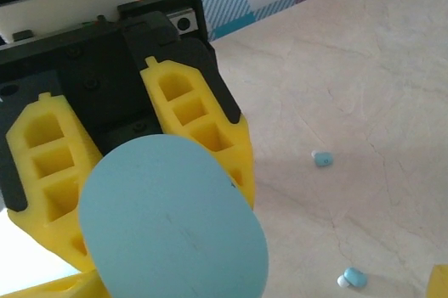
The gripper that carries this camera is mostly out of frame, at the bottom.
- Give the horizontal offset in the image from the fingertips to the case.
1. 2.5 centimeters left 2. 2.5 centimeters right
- 1.
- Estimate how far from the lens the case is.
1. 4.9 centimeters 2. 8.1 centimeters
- 2.
